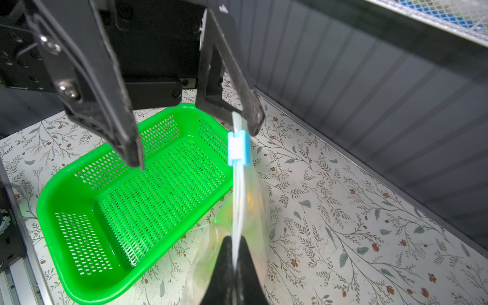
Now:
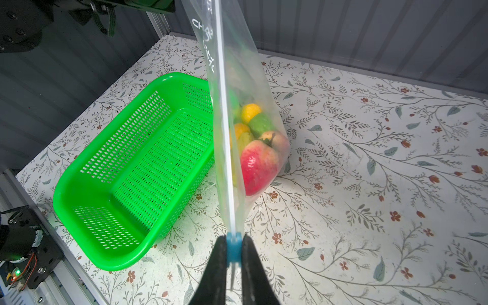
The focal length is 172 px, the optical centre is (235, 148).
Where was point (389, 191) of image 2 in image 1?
[352, 289]
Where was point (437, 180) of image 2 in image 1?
[392, 292]
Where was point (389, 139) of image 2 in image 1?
[363, 238]
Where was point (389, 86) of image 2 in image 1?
[375, 186]
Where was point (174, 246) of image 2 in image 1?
[146, 281]
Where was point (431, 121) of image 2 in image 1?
[400, 233]
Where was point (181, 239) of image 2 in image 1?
[155, 275]
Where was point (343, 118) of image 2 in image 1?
[331, 203]
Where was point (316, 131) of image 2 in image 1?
[305, 206]
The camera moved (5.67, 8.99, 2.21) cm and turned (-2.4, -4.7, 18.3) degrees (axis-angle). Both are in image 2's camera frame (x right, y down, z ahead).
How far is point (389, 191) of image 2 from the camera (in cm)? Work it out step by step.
Same point in image 1: (352, 289)
Lens distortion: small, but non-square pixels can throw off triangulation
Depth by eye ≈ 32.0 cm
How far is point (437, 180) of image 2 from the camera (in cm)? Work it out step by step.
Same point in image 1: (392, 292)
Lens distortion: small, but non-square pixels can throw off triangulation
Depth by eye ≈ 31.4 cm
